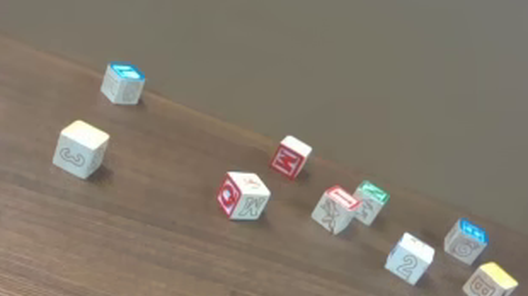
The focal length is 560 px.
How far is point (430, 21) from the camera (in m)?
0.583
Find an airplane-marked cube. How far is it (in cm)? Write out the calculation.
Position in the image: (80, 147)
Edge pixels: (70, 170), (92, 126)
Apparent span = √((92 − 70)² + (170 − 126)²) = 49 px
Actual span ≈ 3.8 cm
Depth = focal length × actual span ÷ apparent span = 560 × 3.8 ÷ 49 = 43.4 cm
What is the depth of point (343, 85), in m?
0.619
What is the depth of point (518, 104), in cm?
62.5
